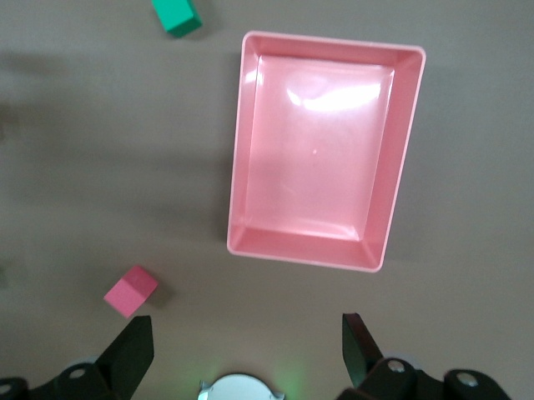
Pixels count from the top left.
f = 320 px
With y pointing up, when moving the mouse from the green cube at (x=178, y=16) to the pink cube at (x=130, y=292), is the vertical offset positive or negative? -> negative
If a gripper carried one of them right in front of its camera, which would leave more of the scene visible, the pink tray at (x=327, y=106) or the pink cube at (x=130, y=292)? -> the pink cube
Stitching this image onto the left end of a panorama, would the green cube at (x=178, y=16) sit nearer the stitch line than the far edge? -> no
